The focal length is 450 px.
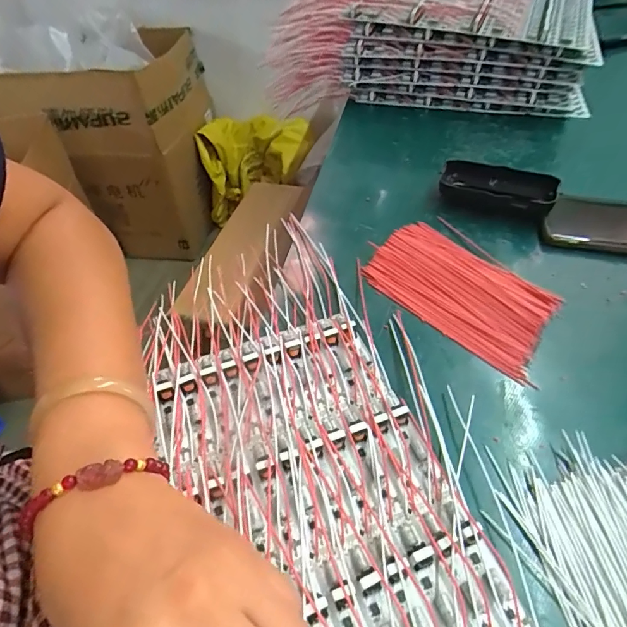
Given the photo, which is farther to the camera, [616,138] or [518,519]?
[616,138]

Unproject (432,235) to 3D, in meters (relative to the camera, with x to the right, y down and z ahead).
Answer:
(0.107, -0.070, 0.401)

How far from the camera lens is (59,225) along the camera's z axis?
0.304 meters

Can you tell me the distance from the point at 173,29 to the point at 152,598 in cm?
139.9

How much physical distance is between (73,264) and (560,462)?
13.23 inches

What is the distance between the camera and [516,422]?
0.292m

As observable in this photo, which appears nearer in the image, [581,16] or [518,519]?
[518,519]

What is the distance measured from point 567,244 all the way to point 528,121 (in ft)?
0.808

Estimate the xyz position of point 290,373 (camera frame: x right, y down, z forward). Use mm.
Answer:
(-16, 41, 308)

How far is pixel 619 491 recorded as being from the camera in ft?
0.826

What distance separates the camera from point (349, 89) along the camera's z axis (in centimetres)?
59.6

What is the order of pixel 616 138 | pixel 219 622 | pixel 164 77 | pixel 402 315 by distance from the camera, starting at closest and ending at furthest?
pixel 219 622, pixel 402 315, pixel 616 138, pixel 164 77

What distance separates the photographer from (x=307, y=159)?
4.014 feet

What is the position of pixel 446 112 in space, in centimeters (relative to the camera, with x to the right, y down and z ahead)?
(17.2, -25.9, 57.8)

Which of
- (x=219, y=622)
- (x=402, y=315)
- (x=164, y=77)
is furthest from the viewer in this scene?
(x=164, y=77)

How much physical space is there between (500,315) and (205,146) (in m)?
1.178

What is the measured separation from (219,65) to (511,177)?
1.094 meters

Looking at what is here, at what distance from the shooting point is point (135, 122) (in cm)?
112.6

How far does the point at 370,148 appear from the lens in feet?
2.212

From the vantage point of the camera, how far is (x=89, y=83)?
3.645ft

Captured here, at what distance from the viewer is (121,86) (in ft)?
3.573

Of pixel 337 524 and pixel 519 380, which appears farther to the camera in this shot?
pixel 519 380

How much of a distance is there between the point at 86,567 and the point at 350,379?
18.9cm
